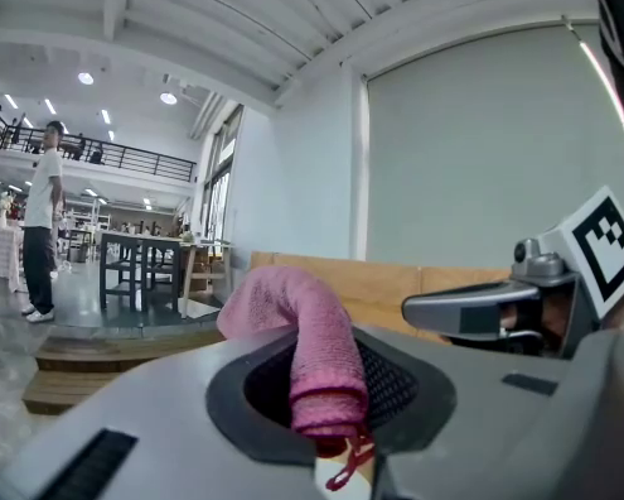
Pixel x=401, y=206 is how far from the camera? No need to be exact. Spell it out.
One hundred nine centimetres
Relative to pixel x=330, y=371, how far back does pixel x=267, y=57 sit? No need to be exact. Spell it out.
One hundred twenty-eight centimetres
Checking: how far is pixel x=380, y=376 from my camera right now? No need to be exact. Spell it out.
Seven centimetres
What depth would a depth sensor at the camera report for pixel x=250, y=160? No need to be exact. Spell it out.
Two hundred thirty-six centimetres
